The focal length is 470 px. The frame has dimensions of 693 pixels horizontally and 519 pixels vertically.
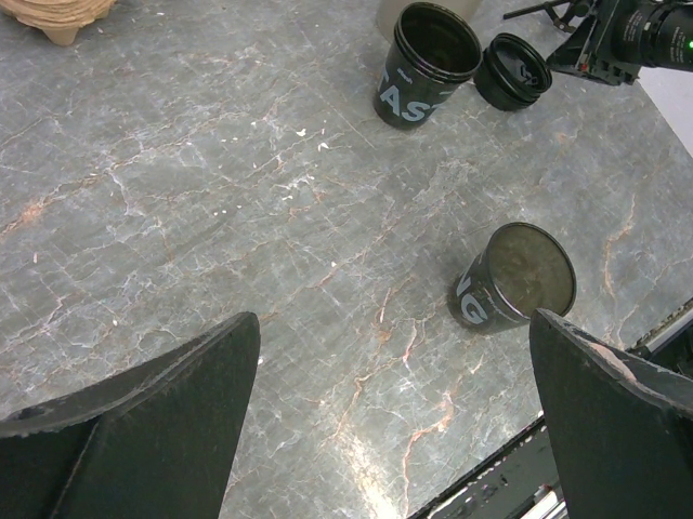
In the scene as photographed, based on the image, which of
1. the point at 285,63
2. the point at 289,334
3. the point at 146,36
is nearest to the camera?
the point at 289,334

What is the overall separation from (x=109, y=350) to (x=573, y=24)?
29.91 inches

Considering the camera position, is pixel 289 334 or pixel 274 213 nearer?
pixel 289 334

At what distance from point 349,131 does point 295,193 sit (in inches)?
3.93

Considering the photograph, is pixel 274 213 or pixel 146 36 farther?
pixel 146 36

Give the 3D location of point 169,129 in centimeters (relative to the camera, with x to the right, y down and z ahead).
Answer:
(-15.4, -11.5, 43.0)

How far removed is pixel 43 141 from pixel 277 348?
24.7 centimetres

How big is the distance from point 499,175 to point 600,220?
0.492ft

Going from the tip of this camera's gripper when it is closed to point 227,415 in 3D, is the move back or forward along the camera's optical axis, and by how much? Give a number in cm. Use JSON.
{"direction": "back", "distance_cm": 2.4}

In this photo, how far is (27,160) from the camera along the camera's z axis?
0.385 m

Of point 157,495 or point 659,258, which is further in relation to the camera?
point 659,258

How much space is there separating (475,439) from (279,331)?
19.4 cm

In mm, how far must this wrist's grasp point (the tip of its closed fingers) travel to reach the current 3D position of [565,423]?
59

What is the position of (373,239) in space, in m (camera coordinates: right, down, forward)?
(0.026, -0.019, 0.447)

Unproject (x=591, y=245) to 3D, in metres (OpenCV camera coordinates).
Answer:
(0.296, -0.016, 0.535)

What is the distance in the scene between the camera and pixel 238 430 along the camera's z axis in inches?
5.24

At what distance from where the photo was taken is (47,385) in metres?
0.330

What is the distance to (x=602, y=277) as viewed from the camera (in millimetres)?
520

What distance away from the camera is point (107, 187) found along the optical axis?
15.52 inches

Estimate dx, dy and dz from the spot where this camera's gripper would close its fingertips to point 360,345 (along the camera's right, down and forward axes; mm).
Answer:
(-2, 55, 254)

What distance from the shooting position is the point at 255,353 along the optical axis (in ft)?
0.489

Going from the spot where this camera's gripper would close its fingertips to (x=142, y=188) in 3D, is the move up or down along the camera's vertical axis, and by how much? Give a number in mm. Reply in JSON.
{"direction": "up", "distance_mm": 77}

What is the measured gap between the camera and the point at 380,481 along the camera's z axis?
36.3cm

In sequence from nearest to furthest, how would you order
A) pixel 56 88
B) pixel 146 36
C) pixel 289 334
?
pixel 289 334, pixel 56 88, pixel 146 36

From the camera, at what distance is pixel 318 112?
487mm

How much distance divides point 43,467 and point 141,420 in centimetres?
2.2

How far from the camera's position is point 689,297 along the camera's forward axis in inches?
21.74
